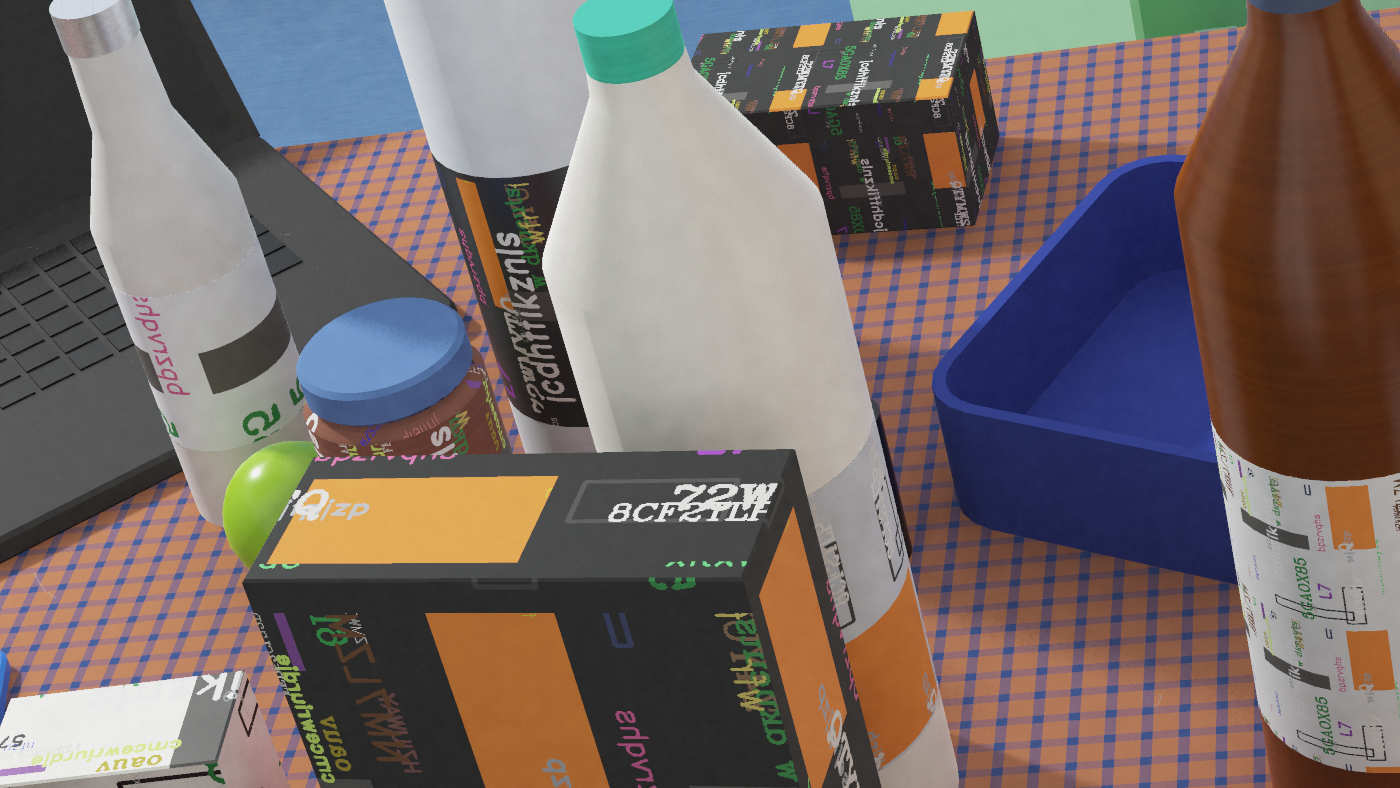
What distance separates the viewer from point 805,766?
3.148ft

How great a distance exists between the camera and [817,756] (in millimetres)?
970

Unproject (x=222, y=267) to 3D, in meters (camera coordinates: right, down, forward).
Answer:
(-0.185, -0.049, 1.288)

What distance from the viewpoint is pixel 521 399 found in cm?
129.5

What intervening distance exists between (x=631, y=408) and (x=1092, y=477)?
251mm

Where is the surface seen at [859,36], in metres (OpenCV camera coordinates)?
(0.069, -0.155, 1.436)

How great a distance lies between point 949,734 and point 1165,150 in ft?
1.285

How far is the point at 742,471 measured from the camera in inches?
37.50

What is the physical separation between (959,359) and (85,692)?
343 mm

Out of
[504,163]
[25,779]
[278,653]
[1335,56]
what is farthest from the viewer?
[504,163]

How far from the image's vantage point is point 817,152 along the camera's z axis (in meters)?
1.409

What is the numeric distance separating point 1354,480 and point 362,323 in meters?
0.409

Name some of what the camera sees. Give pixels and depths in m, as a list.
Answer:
- box [869, 113]: 1.391 m

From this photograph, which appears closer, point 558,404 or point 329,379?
point 329,379

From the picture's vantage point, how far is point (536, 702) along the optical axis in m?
0.962

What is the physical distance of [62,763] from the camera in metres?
1.127

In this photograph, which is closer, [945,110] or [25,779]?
[25,779]

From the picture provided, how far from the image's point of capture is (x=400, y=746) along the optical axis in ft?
3.242
